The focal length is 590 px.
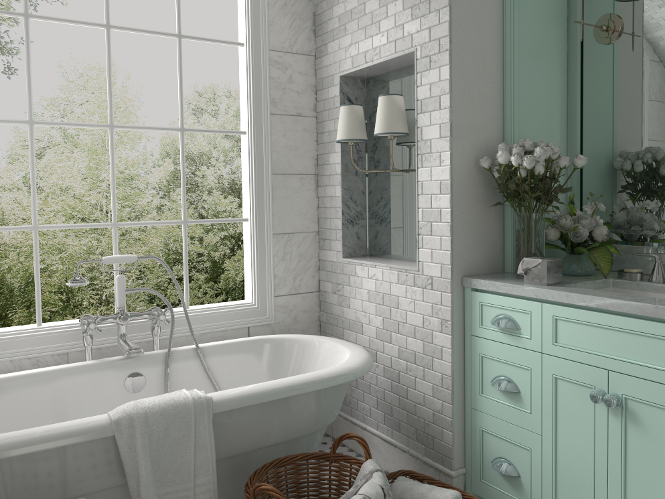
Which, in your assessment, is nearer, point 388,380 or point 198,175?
point 388,380

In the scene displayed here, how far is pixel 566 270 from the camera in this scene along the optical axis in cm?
281

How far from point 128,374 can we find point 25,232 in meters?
5.41

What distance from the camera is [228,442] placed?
2447 millimetres

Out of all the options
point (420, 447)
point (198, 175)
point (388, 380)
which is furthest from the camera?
point (198, 175)

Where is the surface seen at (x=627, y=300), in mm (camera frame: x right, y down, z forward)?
(1068, 184, 2150)

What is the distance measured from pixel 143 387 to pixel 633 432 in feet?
7.14

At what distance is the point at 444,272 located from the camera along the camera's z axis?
9.32ft

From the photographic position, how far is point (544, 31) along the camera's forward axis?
2970 mm

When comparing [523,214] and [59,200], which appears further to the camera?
[59,200]

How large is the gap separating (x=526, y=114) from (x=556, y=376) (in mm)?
1293

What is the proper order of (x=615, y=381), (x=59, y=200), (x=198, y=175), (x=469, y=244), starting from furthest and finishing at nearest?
(x=198, y=175) → (x=59, y=200) → (x=469, y=244) → (x=615, y=381)

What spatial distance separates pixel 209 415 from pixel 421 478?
3.51 ft

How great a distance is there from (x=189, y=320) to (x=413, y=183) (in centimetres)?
141

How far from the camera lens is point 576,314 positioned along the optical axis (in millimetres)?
2328

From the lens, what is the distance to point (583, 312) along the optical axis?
2303 millimetres

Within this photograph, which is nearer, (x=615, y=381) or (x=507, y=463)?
(x=615, y=381)

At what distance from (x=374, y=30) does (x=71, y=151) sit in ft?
18.9

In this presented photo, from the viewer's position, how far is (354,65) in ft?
11.0

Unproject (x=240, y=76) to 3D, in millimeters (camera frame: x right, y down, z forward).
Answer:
(-554, -1044, 3550)

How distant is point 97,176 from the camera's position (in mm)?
7870

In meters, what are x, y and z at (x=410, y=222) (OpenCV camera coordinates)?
(0.44, -0.15, 3.31)

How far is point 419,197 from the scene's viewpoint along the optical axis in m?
2.96
